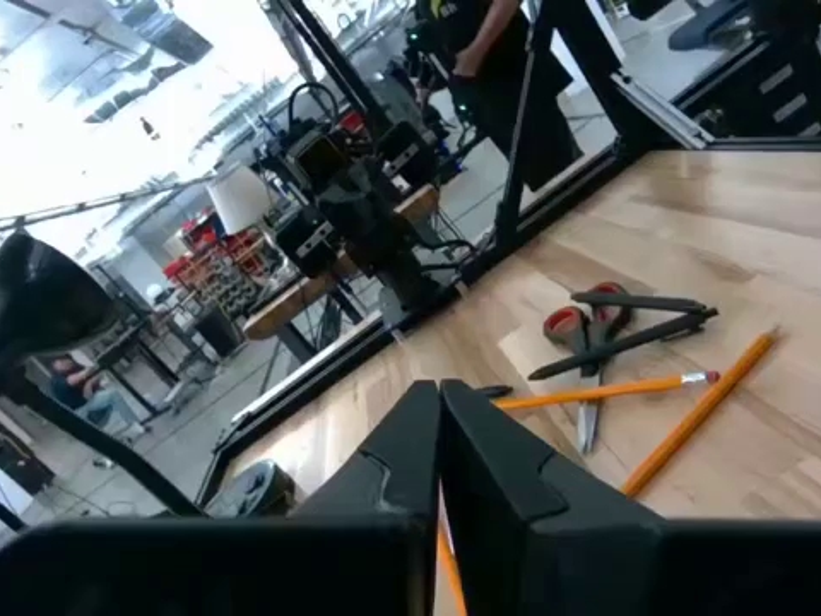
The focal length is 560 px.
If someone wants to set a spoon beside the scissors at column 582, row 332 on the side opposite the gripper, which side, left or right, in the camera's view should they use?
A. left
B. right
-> B
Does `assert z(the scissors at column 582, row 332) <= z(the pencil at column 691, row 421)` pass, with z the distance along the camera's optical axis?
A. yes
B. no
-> B
